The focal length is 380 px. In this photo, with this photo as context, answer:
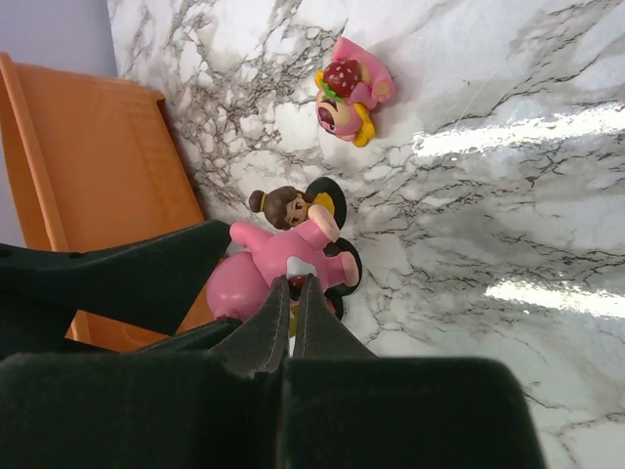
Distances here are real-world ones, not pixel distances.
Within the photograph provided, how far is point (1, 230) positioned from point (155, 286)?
1.744 feet

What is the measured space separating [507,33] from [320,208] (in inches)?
5.21

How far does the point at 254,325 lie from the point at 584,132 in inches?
6.78

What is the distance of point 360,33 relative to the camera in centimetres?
25.5

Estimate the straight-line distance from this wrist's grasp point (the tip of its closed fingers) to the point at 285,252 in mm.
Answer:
15

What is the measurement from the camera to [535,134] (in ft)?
0.62

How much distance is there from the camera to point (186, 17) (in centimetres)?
42.7

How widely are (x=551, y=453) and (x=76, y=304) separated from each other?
0.874 ft

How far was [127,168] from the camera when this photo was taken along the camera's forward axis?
0.41 m

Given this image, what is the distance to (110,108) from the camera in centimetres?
43.6

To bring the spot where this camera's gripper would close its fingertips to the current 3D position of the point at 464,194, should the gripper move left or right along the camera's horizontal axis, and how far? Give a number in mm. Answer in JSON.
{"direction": "right", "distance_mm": 92}

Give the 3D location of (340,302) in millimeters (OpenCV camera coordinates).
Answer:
(21, 54, 314)

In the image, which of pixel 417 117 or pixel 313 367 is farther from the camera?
pixel 417 117

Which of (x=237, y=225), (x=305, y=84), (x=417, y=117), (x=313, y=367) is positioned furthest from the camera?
(x=305, y=84)

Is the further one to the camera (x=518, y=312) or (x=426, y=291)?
(x=426, y=291)

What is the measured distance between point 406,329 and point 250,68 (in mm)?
267

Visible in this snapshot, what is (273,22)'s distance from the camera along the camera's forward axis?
1.044 feet

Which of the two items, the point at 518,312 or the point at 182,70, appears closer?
the point at 518,312

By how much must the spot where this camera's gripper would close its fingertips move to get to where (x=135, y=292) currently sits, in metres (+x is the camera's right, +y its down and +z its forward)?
(-0.088, 0.010, 0.049)

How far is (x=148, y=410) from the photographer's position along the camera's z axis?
0.104 feet

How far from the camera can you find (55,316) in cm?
18.8

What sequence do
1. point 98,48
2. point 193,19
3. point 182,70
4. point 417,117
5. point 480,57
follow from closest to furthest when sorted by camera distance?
point 480,57, point 417,117, point 193,19, point 182,70, point 98,48

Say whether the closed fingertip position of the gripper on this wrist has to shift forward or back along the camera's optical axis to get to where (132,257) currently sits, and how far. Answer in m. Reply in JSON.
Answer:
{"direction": "forward", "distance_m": 0.040}

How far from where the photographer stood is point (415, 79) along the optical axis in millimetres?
231

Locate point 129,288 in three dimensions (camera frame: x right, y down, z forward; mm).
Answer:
(-96, 27, 197)

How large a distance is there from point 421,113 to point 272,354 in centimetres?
19.7

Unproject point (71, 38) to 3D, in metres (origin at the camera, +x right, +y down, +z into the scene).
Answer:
(-0.389, -0.316, 0.606)
